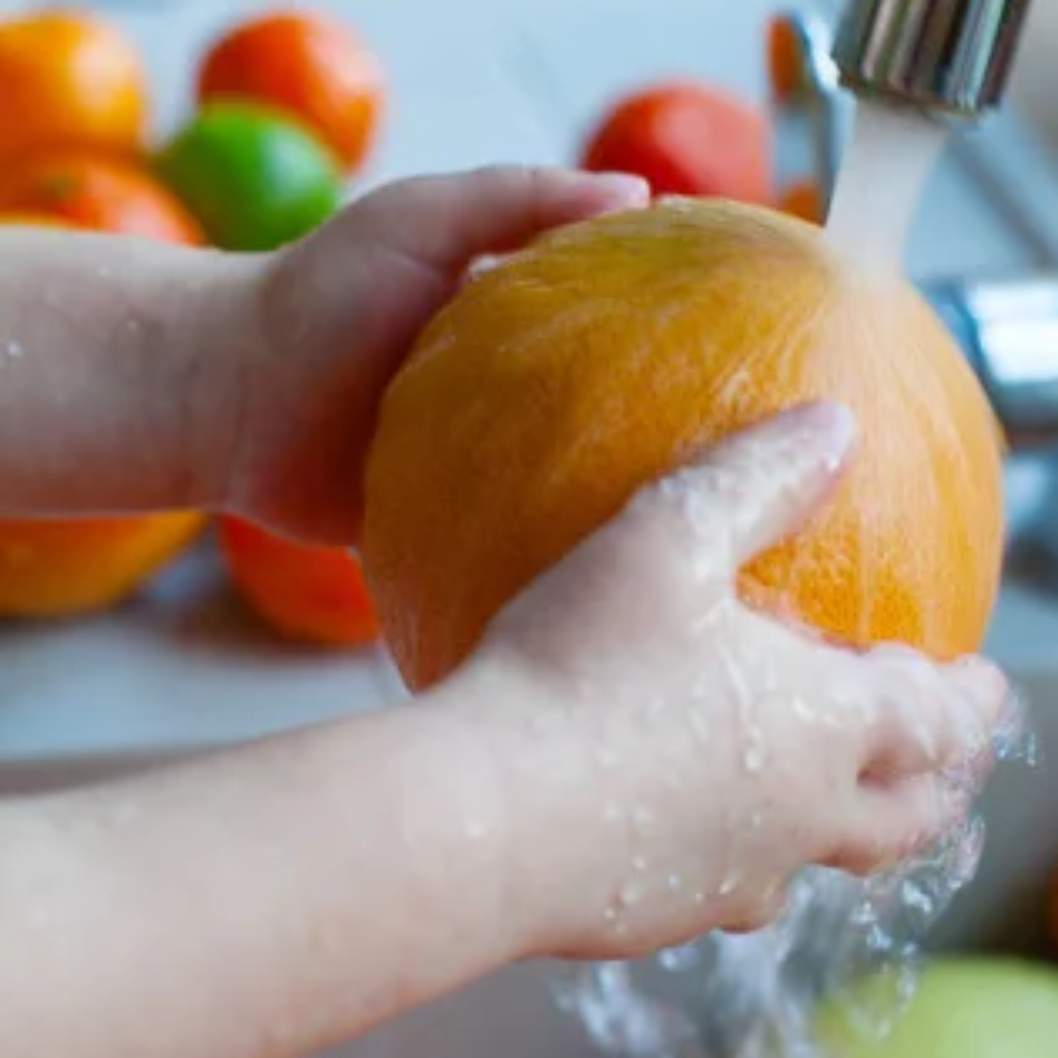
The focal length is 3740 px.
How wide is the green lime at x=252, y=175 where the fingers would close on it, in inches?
1.9
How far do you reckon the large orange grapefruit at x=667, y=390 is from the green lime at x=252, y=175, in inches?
13.6
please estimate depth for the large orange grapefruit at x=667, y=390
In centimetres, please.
70.1
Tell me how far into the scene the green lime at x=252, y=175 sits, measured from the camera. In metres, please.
1.020
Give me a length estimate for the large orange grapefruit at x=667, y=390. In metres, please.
0.117
